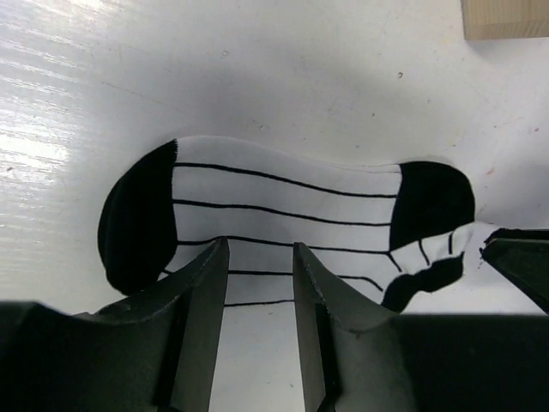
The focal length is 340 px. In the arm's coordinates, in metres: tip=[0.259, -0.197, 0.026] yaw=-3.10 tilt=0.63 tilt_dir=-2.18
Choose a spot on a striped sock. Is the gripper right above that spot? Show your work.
Striped sock: at (282, 215)
Going straight down, the gripper lands at: (246, 230)
Gap right in the image ≈ 0.019 m
Gap up in the image ≈ 0.005 m
Image right, in the arm's axes = (cos(yaw), sin(yaw)) = (cos(-3.10), sin(-3.10)) = (-0.999, -0.042)
Image up, in the arm's axes = (-sin(yaw), cos(yaw)) = (0.042, -0.999)
Move = gap right × image right + gap up × image up = 0.019 × (-0.999, -0.042) + 0.005 × (0.042, -0.999) = (-0.019, -0.006) m
Target = tip + move = (0.259, -0.197) + (-0.019, -0.006) = (0.240, -0.203) m
Length of the move = √((-0.019)² + (-0.006)²) = 0.01992 m
Lined up (within 0.02 m)? 0.01992 < 0.02, so yes
